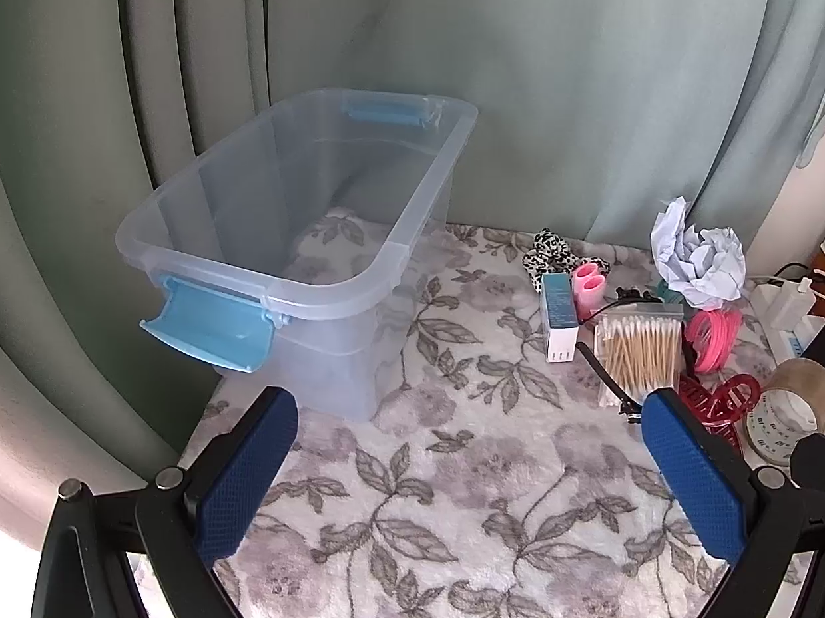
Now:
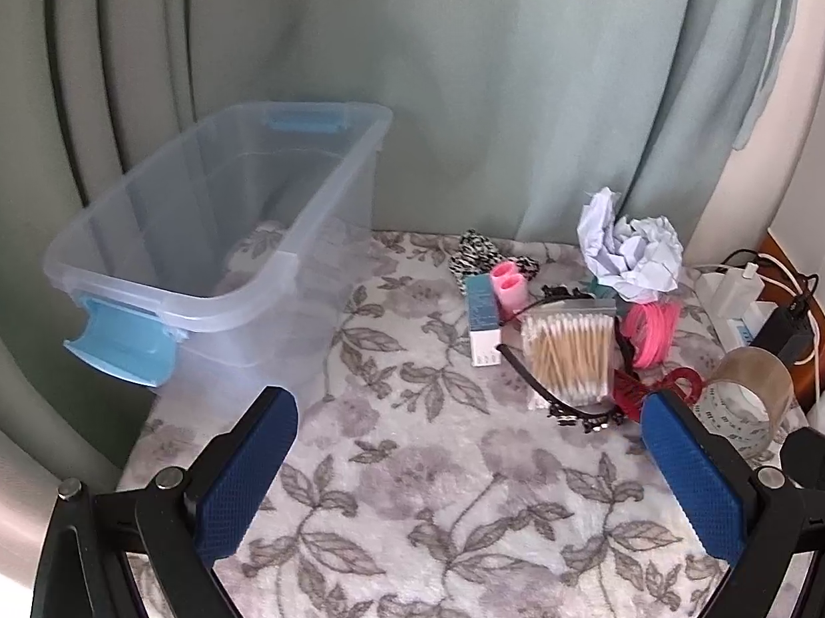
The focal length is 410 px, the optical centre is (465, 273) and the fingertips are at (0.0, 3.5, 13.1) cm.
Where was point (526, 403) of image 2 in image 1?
[597, 400]
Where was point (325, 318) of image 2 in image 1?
[403, 308]
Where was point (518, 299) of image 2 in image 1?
[596, 300]
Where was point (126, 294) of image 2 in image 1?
[219, 276]
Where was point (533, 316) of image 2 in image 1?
[609, 317]
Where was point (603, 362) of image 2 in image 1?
[670, 364]
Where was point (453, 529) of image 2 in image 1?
[525, 519]
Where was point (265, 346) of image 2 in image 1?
[365, 336]
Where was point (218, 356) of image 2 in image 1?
[314, 343]
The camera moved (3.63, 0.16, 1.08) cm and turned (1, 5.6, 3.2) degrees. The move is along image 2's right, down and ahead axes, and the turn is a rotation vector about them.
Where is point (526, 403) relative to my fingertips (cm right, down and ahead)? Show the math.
In image 1: (597, 400)
Lens distortion: too large to triangulate
Estimated depth ≈ 32.6 cm
Right of the camera ≈ 5.1 cm
Down from the camera ≈ 10.8 cm
From the fingertips = (right, down, depth) - fingertips = (5.1, 10.8, 32.6) - (0.0, 3.5, 13.1) = (5.1, 7.3, 19.5) cm
Would closing now pinch that exact spot? no
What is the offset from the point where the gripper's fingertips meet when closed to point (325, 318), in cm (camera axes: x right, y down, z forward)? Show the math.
In image 1: (403, 308)
Lens distortion: too large to triangulate
Estimated depth ≈ 33.6 cm
Right of the camera ≈ -12.0 cm
Down from the camera ≈ 3.9 cm
From the fingertips = (right, down, depth) - fingertips = (-12.0, 3.9, 33.6) - (0.0, 3.5, 13.1) = (-12.0, 0.4, 20.5) cm
Would closing now pinch that exact spot? no
